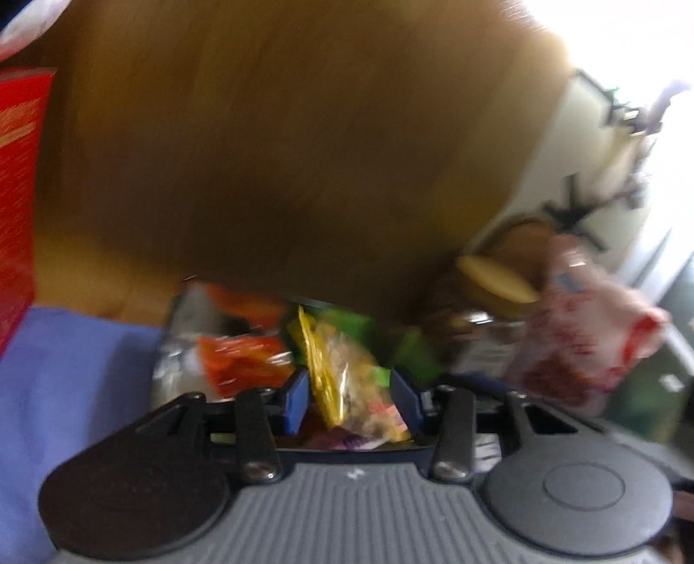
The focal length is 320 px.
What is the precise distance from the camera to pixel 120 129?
163 mm

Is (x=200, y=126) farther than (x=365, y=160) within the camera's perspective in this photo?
No

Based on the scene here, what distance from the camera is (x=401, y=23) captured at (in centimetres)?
16.4

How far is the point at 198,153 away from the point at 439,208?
21.2 cm

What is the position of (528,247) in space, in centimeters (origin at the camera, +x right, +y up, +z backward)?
(20.8, 6.1, -34.7)

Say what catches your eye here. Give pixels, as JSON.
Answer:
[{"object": "yellow-edged nut packet", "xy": [347, 382]}, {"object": "open snack box", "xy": [226, 360]}, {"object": "blue cloth", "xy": [65, 382]}]

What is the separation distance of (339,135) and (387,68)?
64mm

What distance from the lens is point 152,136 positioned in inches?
6.95

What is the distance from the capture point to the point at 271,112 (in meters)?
0.194

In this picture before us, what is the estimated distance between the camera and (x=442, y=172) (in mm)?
258

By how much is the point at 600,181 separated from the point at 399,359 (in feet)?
1.146

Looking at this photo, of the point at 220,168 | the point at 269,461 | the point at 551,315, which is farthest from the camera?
the point at 551,315

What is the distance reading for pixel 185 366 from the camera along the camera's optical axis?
150 mm

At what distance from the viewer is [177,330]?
6.57 inches

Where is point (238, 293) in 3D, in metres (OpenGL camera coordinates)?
(-0.082, 0.003, -0.216)

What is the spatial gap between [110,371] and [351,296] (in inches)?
9.38

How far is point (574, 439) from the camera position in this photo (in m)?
0.061

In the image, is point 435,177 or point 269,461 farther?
point 435,177
